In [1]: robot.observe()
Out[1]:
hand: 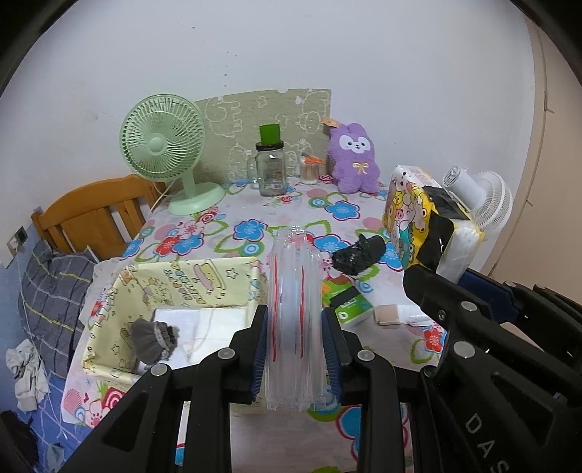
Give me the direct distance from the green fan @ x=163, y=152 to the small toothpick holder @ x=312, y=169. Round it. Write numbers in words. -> forty centimetres
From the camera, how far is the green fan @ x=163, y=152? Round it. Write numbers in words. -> thirty-nine centimetres
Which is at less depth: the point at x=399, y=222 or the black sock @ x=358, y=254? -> the point at x=399, y=222
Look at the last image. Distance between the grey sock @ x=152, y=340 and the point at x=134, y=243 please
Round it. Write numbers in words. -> thirty-five centimetres
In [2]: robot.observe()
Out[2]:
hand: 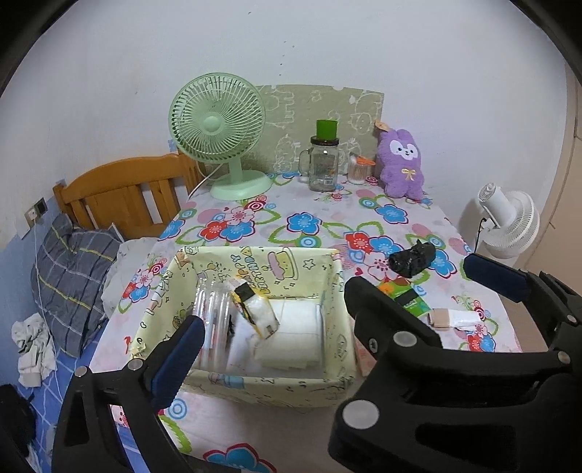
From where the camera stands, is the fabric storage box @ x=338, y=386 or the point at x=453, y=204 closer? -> the fabric storage box @ x=338, y=386
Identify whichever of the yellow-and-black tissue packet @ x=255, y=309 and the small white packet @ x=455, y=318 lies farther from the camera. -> the small white packet
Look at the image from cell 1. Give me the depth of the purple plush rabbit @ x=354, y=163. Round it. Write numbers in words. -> fifty-five centimetres
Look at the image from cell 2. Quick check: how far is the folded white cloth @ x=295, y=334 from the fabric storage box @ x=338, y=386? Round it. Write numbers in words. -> ten centimetres
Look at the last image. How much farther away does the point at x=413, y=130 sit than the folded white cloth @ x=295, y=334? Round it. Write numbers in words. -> thirty-two centimetres
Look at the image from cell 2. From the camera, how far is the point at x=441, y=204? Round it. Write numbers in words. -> seventy-two centimetres
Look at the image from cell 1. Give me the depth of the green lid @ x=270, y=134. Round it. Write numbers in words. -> forty-nine centimetres
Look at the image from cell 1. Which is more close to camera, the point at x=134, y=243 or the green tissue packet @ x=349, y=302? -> the green tissue packet @ x=349, y=302
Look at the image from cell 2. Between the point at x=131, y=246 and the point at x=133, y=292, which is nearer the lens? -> the point at x=133, y=292
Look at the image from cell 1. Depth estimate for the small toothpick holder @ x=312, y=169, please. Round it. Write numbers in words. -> sixty centimetres
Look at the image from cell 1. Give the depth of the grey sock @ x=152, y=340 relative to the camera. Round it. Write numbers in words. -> twenty-two centimetres
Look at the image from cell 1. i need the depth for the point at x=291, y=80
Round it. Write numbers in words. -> fifty centimetres
